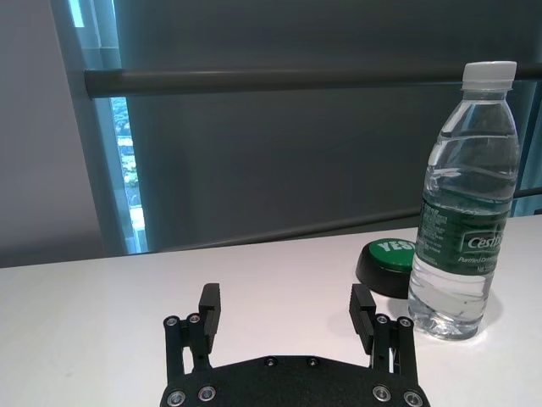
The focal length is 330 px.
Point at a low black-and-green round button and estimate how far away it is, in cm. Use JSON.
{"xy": [384, 263], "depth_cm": 34.5}
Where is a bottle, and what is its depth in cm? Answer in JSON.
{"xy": [471, 174], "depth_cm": 24.0}
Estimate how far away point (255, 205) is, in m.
0.901
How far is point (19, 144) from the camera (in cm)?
42.0
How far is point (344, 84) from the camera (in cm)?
65.0
